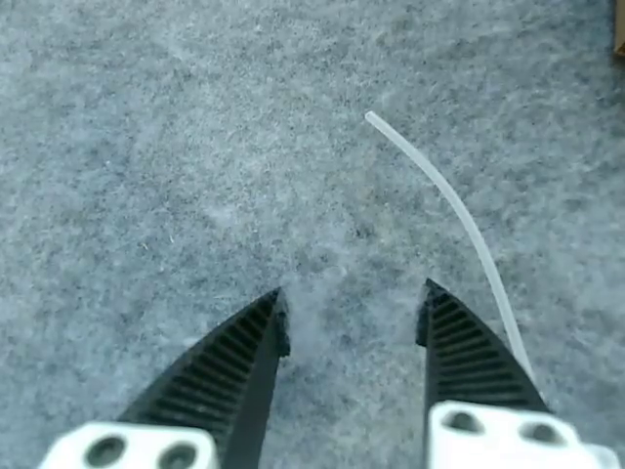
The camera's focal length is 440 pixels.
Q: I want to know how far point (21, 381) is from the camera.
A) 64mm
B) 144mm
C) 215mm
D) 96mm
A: B) 144mm
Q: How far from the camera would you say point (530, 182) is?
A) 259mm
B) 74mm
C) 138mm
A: C) 138mm
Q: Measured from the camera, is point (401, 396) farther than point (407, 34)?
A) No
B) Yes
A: A) No
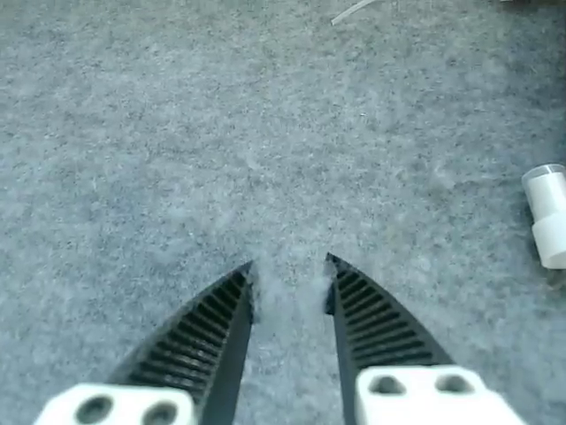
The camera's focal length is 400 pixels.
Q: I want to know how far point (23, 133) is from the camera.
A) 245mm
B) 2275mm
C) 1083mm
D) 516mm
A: A) 245mm
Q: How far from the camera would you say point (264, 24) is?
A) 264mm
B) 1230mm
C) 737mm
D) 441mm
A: A) 264mm
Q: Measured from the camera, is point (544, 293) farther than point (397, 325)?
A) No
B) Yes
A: B) Yes
